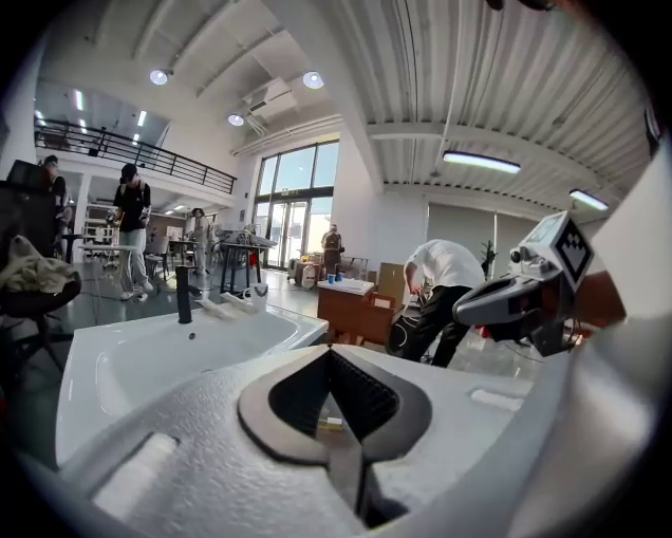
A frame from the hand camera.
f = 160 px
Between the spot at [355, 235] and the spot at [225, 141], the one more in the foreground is the spot at [355, 235].
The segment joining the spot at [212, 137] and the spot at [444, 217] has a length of 805 cm.
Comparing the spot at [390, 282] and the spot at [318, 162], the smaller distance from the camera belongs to the spot at [390, 282].
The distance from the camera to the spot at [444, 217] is 321 cm.
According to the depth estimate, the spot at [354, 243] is 385 cm from the camera.
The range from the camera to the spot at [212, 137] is 399 cm.
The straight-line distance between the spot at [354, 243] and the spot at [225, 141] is 657 cm.
